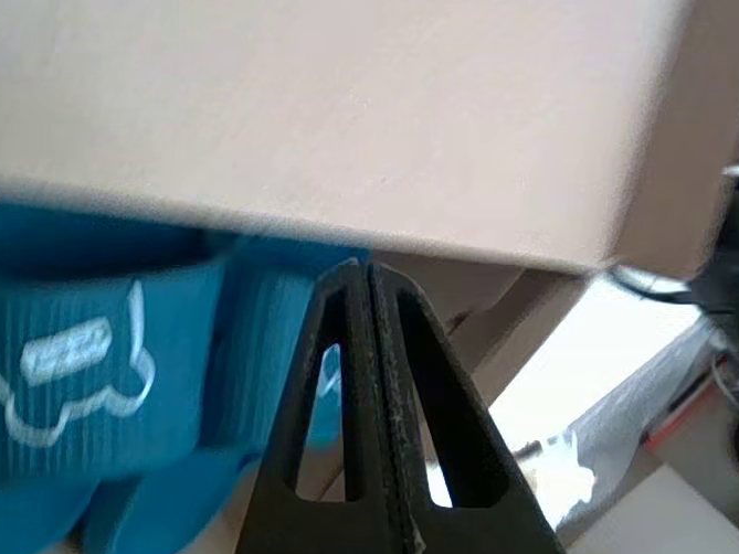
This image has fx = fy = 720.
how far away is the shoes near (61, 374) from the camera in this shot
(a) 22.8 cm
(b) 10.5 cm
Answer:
a
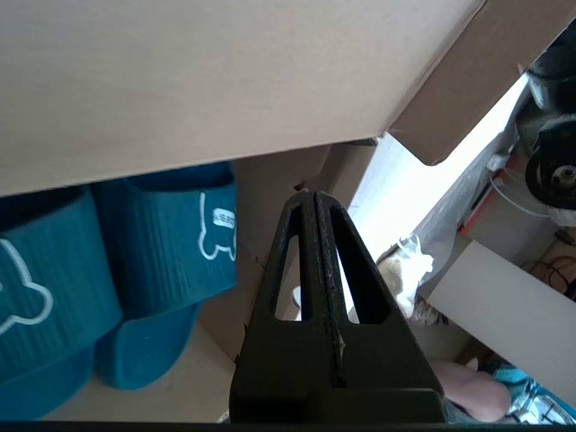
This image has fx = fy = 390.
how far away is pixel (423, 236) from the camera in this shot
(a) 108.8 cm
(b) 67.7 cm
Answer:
a
